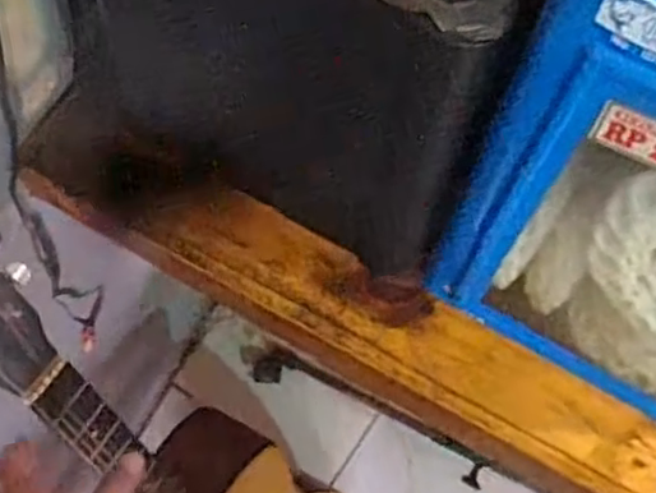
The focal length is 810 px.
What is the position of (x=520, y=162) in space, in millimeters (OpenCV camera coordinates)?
(102, -45, 431)

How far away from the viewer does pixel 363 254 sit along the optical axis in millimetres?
606

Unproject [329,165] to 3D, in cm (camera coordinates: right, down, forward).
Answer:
(0.1, -6.1, 59.4)

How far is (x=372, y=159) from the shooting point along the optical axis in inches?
22.76

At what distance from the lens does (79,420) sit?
663 mm

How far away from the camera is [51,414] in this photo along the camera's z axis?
2.091ft

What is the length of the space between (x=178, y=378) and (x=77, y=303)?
22.91 inches

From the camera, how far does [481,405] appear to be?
1.952 ft

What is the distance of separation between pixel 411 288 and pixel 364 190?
8.0 cm

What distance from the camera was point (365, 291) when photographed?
0.604 metres

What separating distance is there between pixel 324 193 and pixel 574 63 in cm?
27.1

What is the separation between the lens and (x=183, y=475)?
91.1cm

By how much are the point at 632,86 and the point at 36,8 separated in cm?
42.7

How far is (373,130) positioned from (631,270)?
19.4 centimetres

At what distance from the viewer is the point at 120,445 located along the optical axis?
2.325 ft

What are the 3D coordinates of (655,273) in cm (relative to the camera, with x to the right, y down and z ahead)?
(19.0, 1.4, 48.0)

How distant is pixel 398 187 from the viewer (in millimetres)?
569
